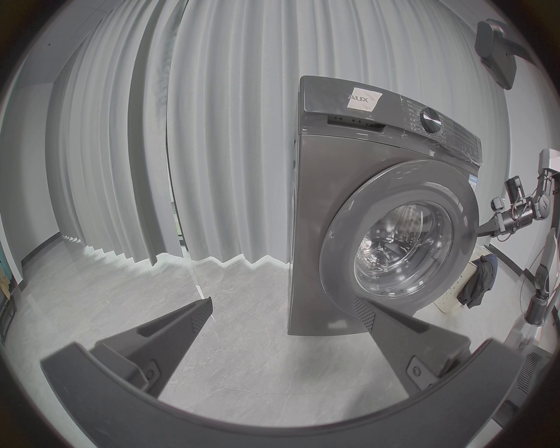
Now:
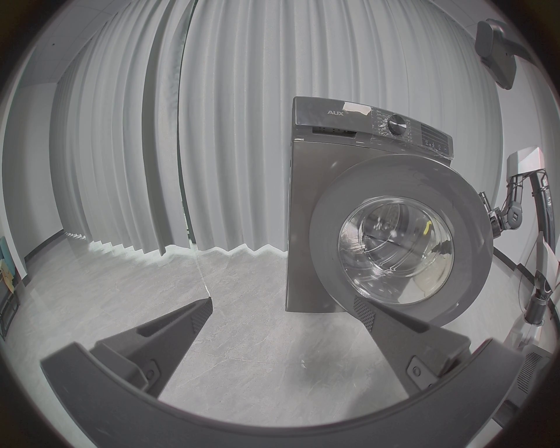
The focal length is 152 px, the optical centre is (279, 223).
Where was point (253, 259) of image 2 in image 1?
[250, 271]
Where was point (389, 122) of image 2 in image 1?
[423, 117]
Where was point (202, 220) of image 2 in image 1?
[195, 227]
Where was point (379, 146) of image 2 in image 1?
[410, 146]
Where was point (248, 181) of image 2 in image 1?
[245, 184]
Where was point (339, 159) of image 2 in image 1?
[363, 161]
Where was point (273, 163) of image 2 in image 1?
[273, 163]
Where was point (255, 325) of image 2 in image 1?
[253, 349]
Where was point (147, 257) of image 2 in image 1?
[138, 266]
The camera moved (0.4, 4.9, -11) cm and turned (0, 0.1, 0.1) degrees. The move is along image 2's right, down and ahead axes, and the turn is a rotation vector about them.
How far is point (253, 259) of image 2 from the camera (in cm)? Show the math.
In image 1: (250, 271)
Lens distortion: small
With the camera's turn undone = (250, 271) rotated by (0, -0.1, -0.1) degrees = (250, 271)
Parallax in y = 271 - 259 = 12 px
Pixels from centre = 271 - 223 = 48 px
Depth = (focal length · move down - pixels from centre · move ahead) / parallax = (152 · 4.9 - 48 · (-11)) / 12 = (744.8 - (-528)) / 12 = 1272.8 / 12 = 106.1 cm
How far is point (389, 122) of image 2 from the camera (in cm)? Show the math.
In image 1: (423, 117)
Lens distortion: too large to triangulate
Depth ≈ 31.5 cm
